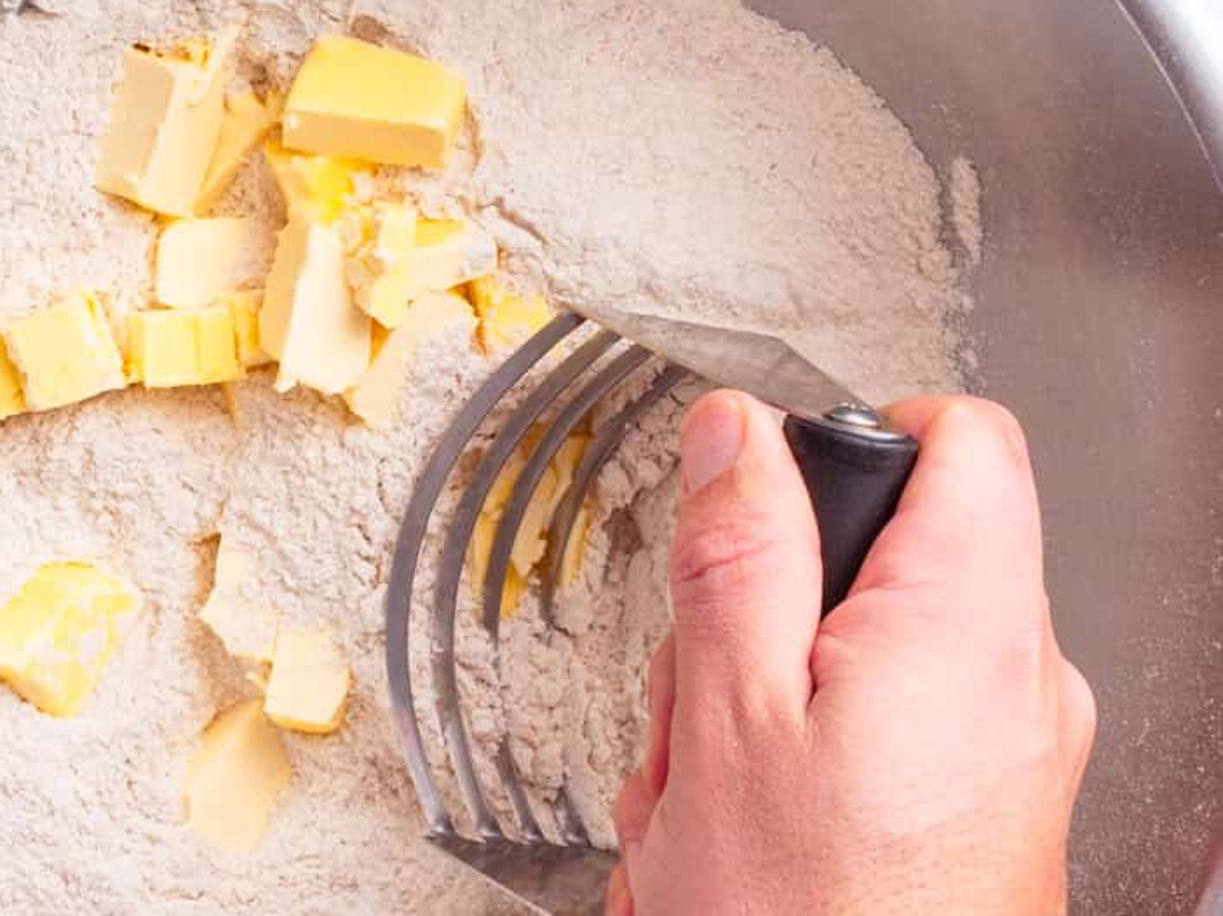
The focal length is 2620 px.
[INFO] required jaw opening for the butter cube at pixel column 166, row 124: 2.1 centimetres
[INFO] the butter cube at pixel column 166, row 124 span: 3.8 centimetres
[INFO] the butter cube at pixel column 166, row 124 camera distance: 49.7 centimetres
